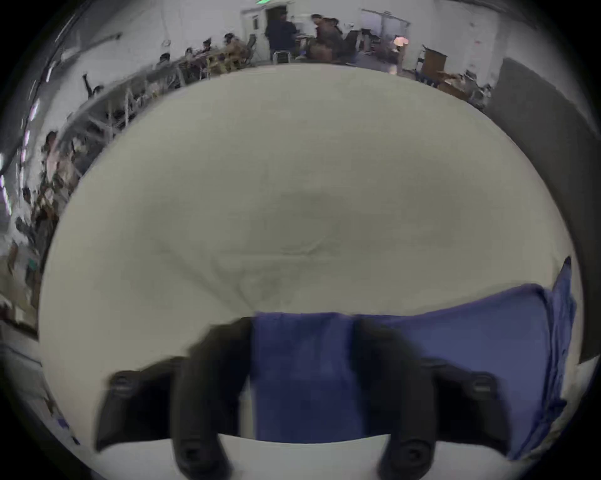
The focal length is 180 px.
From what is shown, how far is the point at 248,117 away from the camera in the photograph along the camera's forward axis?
9.91 inches

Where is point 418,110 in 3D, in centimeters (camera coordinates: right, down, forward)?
(26.7, -29.6, 27.2)

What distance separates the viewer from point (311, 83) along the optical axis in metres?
0.316

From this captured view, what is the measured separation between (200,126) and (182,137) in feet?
0.130

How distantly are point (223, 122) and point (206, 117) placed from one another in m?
0.067

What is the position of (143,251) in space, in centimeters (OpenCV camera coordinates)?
(-23.1, 1.6, 19.4)

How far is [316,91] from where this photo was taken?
0.963 ft

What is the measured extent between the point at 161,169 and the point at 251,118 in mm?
173

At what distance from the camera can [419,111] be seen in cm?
26.9

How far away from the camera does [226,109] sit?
0.277 metres

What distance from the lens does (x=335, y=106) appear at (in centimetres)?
25.7

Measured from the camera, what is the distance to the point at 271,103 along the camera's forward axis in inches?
10.74

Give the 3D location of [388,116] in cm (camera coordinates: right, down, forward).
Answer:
(15.7, -22.5, 24.5)

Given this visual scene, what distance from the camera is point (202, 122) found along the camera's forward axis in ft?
0.861

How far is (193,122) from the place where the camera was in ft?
0.888
